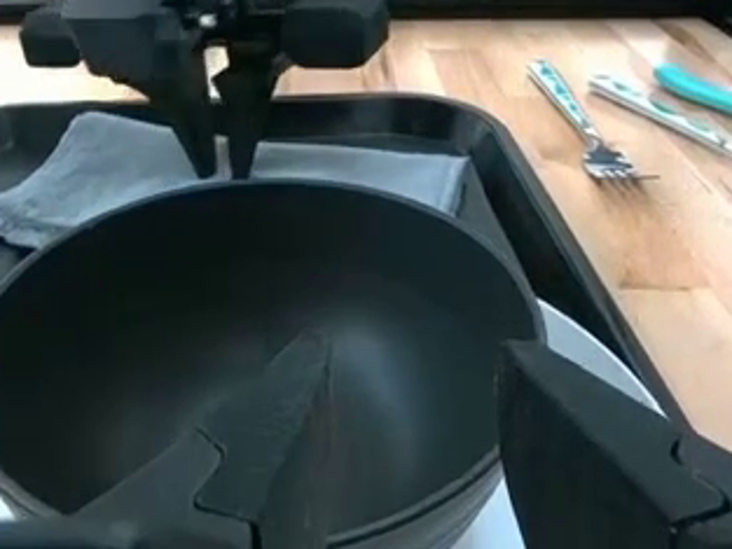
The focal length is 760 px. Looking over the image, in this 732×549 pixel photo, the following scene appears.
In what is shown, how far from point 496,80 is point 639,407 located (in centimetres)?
52.2

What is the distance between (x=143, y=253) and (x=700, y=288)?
10.01 inches

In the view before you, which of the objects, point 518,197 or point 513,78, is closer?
point 518,197

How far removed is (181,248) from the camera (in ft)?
0.844

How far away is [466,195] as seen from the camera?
1.413 ft

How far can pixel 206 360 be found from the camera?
263 millimetres

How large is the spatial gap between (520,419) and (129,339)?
0.185m

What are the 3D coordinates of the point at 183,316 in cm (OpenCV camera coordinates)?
(-6.3, 1.4, 26.2)

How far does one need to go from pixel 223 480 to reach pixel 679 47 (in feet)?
2.194

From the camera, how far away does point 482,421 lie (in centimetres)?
22.3

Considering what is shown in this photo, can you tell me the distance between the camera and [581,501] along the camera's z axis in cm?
7.8

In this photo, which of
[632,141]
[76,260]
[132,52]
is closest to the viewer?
[76,260]

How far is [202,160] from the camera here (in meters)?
0.406

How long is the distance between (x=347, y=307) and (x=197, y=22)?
6.29 inches

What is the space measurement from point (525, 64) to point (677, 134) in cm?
15.1

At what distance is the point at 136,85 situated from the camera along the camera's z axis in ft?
1.110

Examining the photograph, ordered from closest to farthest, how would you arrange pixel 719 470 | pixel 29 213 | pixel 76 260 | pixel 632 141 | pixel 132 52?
pixel 719 470 → pixel 76 260 → pixel 132 52 → pixel 29 213 → pixel 632 141

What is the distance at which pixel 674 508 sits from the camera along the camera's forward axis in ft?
0.204

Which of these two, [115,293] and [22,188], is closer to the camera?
[115,293]

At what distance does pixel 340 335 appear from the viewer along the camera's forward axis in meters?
0.265

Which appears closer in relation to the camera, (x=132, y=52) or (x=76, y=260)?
(x=76, y=260)

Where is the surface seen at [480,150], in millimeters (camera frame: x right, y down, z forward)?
(68, -75, 453)

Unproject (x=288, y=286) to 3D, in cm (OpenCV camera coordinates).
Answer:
(-2.7, 0.4, 26.8)
